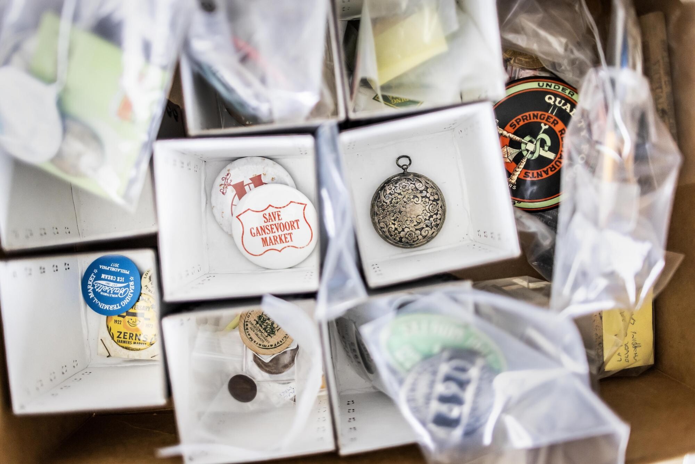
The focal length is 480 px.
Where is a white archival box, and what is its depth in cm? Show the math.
Location: (458, 180)
Opposite edges: (416, 116), (454, 269)
Size in the image = sqrt((454 - 416)^2 + (269 - 116)^2) = 158 px
True size: about 9.8 cm
Distance from the camera = focal length * true size / size in the image = 480 * 9.8 / 158 = 29.8 cm
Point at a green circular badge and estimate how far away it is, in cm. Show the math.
Location: (434, 339)
Opposite edges: (383, 335), (498, 348)
Size in the image = sqrt((498 - 383)^2 + (348 - 335)^2) = 116 px
True size: about 6.1 cm
Distance from the camera = focal length * true size / size in the image = 480 * 6.1 / 116 = 25.2 cm
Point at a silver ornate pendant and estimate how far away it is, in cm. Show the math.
Location: (408, 208)
Opposite edges: (405, 155), (409, 247)
Size in the image = sqrt((409 - 405)^2 + (247 - 155)^2) = 92 px
True size: about 5.8 cm
Distance from the camera = focal length * true size / size in the image = 480 * 5.8 / 92 = 30.3 cm
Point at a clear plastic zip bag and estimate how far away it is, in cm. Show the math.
Location: (614, 197)
Opposite edges: (602, 308), (627, 68)
Size in the image = sqrt((627 - 602)^2 + (308 - 68)^2) = 241 px
True size: about 13.5 cm
Distance from the camera = focal length * true size / size in the image = 480 * 13.5 / 241 = 26.9 cm
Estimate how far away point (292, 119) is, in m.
0.265
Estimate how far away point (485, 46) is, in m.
0.275
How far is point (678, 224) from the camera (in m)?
0.312
